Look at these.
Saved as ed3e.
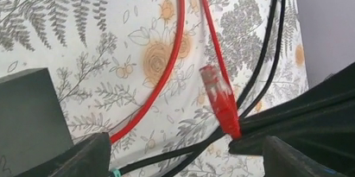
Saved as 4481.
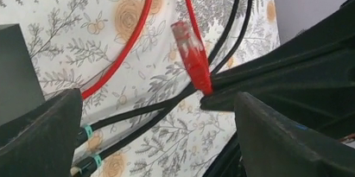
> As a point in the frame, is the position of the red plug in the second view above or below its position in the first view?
above
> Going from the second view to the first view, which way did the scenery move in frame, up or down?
down
